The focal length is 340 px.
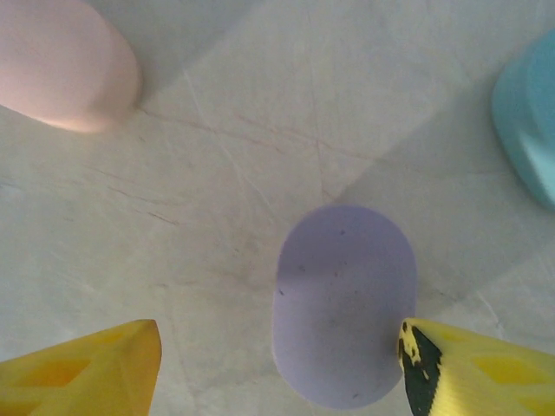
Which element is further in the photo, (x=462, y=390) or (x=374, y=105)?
(x=374, y=105)

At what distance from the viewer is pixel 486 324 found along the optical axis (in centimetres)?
11.7

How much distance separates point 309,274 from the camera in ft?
0.32

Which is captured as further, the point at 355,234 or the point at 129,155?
the point at 129,155

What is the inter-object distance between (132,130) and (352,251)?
9.2 cm

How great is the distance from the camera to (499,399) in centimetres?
5.5

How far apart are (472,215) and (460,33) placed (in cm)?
6.4

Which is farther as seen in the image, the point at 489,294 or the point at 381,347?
the point at 489,294

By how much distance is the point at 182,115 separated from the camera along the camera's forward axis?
0.415 feet

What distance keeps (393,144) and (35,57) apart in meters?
0.12

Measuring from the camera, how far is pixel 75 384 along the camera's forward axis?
0.06 metres

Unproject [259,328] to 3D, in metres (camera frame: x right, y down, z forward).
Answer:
(-0.005, 0.044, 0.124)

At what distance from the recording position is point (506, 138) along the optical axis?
0.11 meters

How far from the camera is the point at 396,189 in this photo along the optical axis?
12.0cm

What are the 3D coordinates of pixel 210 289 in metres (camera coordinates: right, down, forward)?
(-0.023, 0.030, 0.126)

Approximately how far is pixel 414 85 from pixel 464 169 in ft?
0.11

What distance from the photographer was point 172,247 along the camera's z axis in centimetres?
12.7

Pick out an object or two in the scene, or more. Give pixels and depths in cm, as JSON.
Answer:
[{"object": "pink oval plastic case", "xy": [62, 65], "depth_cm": 10.4}, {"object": "grey marbled table", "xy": [260, 156], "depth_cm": 12.4}, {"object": "pale purple oval plastic case", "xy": [344, 306], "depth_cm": 9.5}, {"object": "teal oval plastic case", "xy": [531, 130], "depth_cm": 9.7}]
